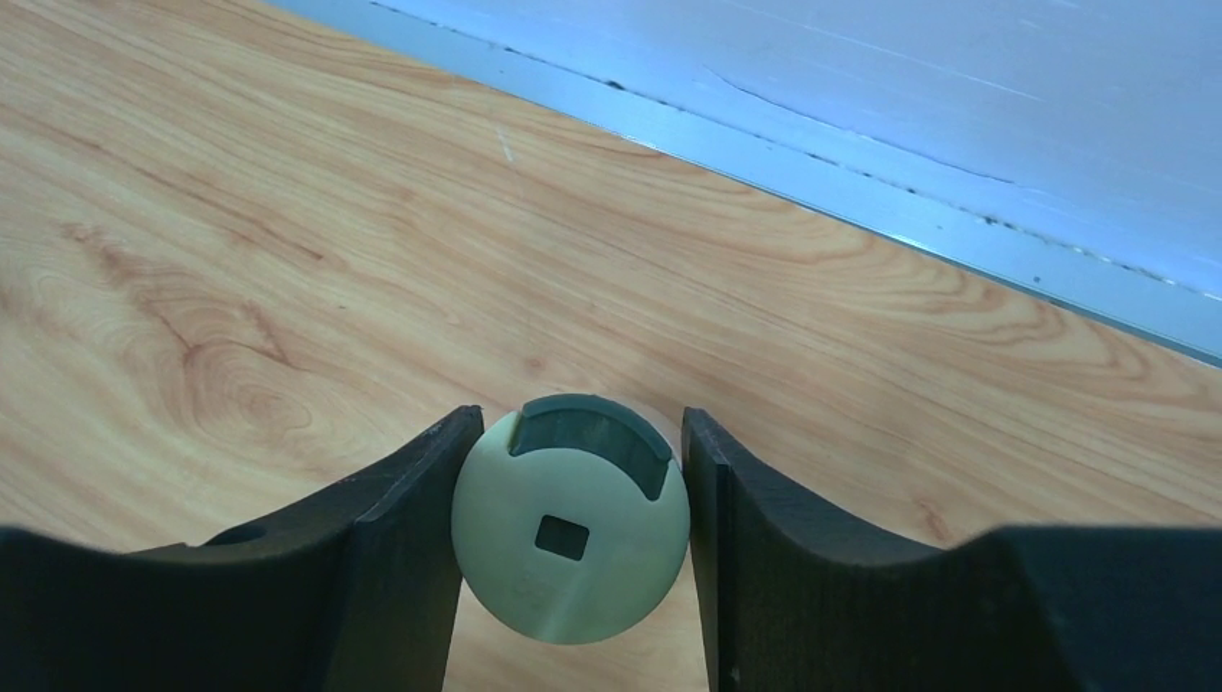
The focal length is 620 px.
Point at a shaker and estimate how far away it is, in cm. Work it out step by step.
Location: (572, 537)
Endpoints: (570, 394), (570, 643)
Size in the image = 643 - 394 = 249 px
True size ≈ 4.5 cm
Distance = focal length * true size / size in the image = 620 * 4.5 / 249 = 11.2 cm
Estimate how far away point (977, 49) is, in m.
0.190
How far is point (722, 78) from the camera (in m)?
0.238
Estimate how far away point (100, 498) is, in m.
0.244
